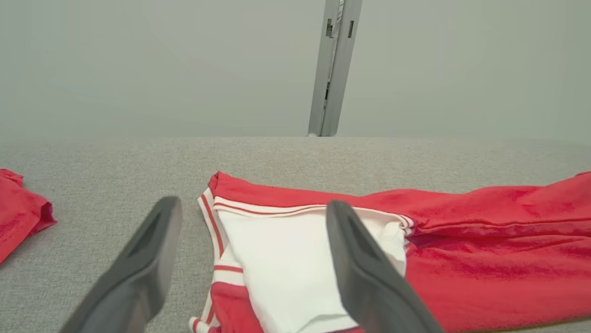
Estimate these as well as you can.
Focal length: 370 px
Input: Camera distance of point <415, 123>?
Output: 97.3 centimetres.
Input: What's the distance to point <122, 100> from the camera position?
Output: 78.7 centimetres.
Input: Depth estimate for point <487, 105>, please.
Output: 98.8 centimetres.
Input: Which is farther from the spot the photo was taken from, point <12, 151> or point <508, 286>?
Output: Point <12, 151>.
